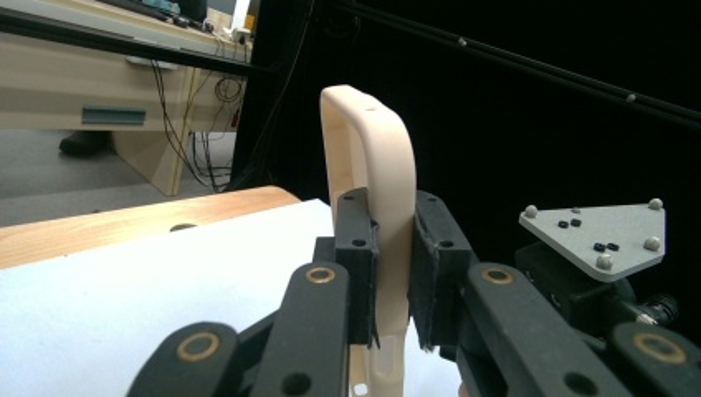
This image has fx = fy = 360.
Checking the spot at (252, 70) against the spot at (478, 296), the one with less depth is the spot at (478, 296).
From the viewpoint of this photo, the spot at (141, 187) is 1.65 metres away.
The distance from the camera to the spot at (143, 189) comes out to 1.64 metres.
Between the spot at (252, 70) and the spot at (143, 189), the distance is 0.81 metres.
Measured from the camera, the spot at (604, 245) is 0.16 metres away.
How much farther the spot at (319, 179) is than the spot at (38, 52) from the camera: 0.59 metres.
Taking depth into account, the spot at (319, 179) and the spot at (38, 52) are 1.05 metres apart.
